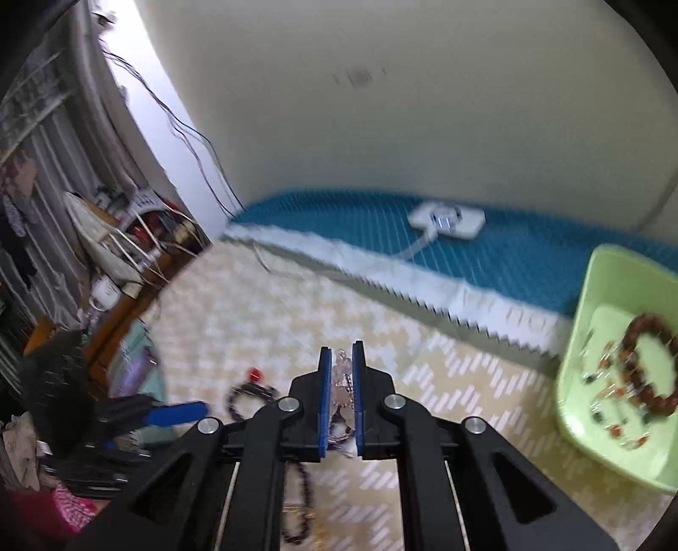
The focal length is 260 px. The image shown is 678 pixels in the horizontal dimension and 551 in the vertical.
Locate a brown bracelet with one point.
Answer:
(648, 364)

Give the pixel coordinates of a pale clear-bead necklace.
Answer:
[342, 381]

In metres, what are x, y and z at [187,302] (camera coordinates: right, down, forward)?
(-0.305, 0.029, 0.462)

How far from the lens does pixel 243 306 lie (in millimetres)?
387

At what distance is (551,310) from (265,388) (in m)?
0.30

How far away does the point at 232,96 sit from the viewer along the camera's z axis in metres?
0.42

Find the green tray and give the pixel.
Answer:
(580,321)

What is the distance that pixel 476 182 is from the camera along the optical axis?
0.29 metres

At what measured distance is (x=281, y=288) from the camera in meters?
0.38

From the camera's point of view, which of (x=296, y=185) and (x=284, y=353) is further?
(x=296, y=185)

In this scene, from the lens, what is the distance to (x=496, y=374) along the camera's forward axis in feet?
0.59

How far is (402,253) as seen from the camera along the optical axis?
0.32 meters

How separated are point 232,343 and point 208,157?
0.59m

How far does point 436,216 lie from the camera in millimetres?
328

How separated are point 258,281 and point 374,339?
240mm

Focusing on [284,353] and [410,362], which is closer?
[410,362]

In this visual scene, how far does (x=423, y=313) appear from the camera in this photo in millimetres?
250

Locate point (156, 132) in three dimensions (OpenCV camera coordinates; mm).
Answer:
(-524, -448, 510)

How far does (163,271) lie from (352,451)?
76.1cm

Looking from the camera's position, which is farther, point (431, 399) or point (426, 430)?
point (431, 399)
